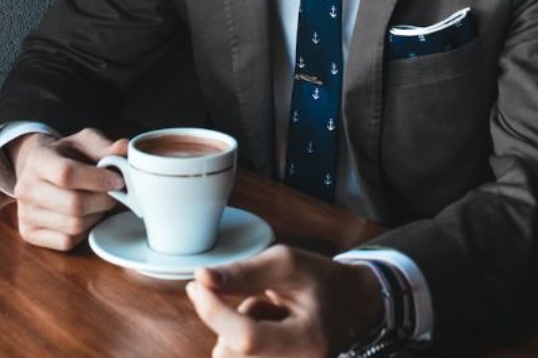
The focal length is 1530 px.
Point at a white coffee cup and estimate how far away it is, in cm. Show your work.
Location: (177, 185)
Edge pixels: (173, 129), (183, 254)
Apparent span = √((183 − 173)² + (254 − 129)²) = 125 px
Physical span ≈ 9.7 cm
Distance from the camera = focal length × physical span / apparent span = 1530 × 9.7 / 125 = 118.7 cm
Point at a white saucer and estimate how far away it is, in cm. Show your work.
Location: (168, 266)
Edge pixels: (92, 249), (273, 239)
Apparent span = √((273 − 92)² + (249 − 239)²) = 181 px
Physical span ≈ 14.5 cm
Distance from the camera = focal length × physical span / apparent span = 1530 × 14.5 / 181 = 122.6 cm
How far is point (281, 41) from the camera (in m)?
1.53
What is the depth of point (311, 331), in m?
1.00
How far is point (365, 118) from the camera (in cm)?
144.6
